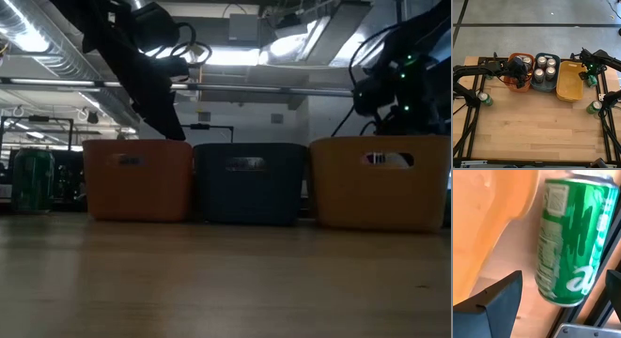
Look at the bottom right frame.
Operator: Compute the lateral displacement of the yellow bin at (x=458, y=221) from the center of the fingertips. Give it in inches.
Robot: 4.1 in left
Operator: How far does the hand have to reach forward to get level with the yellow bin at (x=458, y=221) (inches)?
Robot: around 2.3 in
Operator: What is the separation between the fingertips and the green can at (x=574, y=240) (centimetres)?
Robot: around 3.0 cm
